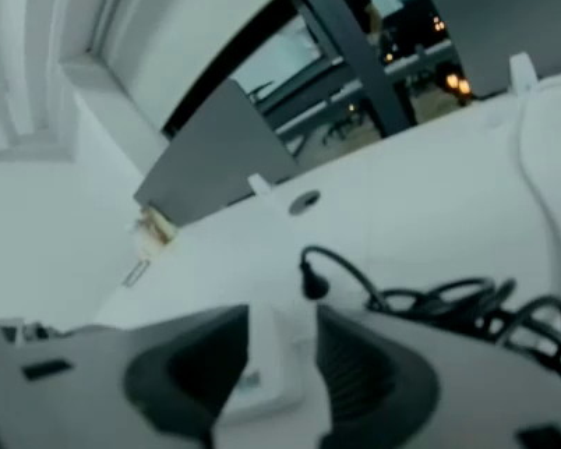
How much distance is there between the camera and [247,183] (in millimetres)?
512

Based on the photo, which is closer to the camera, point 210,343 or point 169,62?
point 210,343

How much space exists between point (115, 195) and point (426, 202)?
62.98 inches

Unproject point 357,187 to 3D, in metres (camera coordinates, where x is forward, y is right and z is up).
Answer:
(0.291, 0.113, 0.053)

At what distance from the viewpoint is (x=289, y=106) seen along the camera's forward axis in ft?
2.19

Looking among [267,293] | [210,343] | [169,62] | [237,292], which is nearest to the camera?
[210,343]

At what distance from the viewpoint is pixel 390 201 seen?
229 millimetres

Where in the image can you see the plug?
(314,287)

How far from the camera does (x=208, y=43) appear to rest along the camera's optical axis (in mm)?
527

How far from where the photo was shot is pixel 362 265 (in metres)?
0.20

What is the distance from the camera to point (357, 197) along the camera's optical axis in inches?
10.85

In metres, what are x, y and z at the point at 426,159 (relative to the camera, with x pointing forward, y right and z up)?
(0.235, 0.192, 0.082)

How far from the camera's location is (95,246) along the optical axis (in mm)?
1177

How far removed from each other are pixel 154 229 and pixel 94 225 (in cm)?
86.6

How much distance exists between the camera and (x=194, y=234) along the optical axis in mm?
664

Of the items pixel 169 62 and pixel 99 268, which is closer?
pixel 169 62

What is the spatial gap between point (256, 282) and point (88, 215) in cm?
159.3

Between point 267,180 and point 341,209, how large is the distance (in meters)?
0.25
